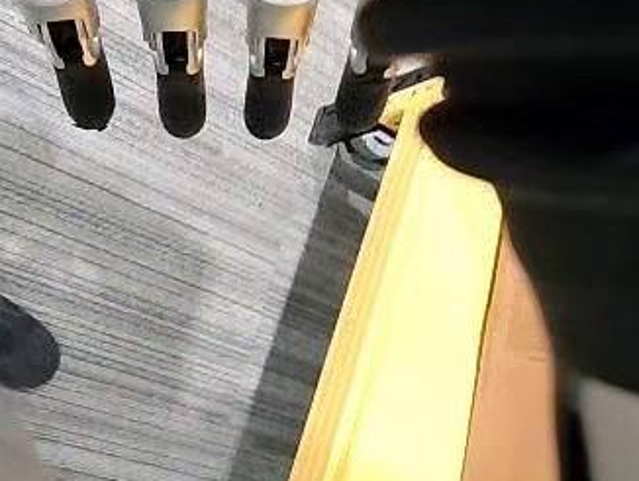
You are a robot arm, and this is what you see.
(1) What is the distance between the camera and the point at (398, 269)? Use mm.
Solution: 552 millimeters.
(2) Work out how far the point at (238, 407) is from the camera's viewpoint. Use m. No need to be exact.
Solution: 0.67 meters.
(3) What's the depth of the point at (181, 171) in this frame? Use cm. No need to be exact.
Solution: 64 centimeters.
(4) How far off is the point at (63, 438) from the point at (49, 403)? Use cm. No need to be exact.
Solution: 4 centimeters.
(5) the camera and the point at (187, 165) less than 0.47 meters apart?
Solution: No.
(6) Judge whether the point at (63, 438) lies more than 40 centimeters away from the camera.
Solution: Yes.
